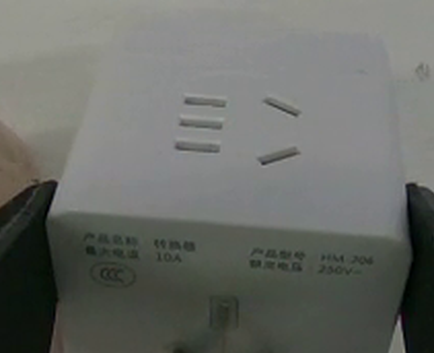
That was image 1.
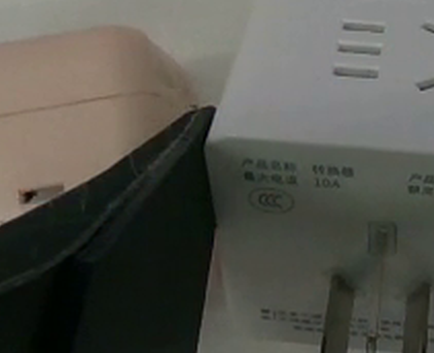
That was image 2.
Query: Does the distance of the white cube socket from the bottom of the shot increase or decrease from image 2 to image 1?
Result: decrease
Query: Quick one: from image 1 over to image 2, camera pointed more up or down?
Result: down
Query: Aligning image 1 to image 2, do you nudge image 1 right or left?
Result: right
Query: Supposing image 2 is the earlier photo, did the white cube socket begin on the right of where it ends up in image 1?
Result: yes
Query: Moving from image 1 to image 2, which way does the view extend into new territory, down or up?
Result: down
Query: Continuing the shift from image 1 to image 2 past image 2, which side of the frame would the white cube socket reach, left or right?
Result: right
